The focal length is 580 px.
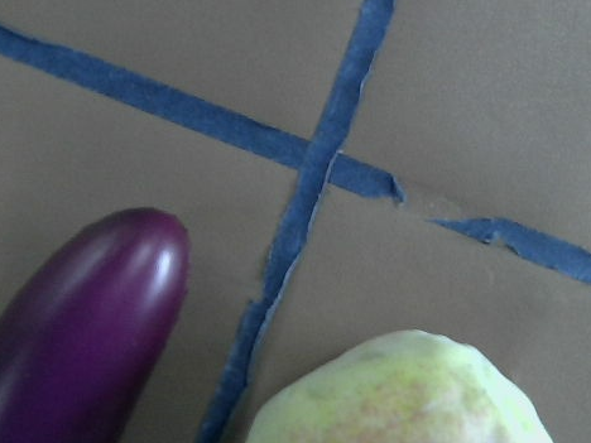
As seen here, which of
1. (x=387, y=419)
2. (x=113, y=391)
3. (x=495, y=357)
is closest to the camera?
(x=387, y=419)

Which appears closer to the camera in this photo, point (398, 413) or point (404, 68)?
point (398, 413)

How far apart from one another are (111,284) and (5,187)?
0.059 meters

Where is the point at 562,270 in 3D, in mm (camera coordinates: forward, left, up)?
(182, -85, -16)

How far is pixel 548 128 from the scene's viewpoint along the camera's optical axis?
0.599 feet

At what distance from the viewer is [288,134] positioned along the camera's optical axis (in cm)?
18.4

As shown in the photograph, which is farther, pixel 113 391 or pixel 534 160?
pixel 534 160

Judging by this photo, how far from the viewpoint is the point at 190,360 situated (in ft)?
0.601

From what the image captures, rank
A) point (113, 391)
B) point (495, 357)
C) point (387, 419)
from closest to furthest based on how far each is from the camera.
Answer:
point (387, 419)
point (113, 391)
point (495, 357)

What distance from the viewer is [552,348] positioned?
0.597ft

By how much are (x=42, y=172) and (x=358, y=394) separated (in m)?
0.119

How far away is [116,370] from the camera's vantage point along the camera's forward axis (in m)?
0.154

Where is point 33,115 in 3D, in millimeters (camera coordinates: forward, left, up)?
(184, 80, 33)

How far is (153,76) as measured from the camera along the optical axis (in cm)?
18.4

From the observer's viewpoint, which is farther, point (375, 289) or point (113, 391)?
point (375, 289)

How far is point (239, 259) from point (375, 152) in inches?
2.14

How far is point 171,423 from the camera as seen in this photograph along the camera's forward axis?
183 millimetres

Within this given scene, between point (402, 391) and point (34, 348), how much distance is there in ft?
0.295

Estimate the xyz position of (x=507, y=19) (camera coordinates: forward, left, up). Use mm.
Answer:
(183, -68, 66)

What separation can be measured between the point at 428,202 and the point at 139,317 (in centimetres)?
9.2

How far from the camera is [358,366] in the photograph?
0.452ft

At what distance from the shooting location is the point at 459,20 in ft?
0.601
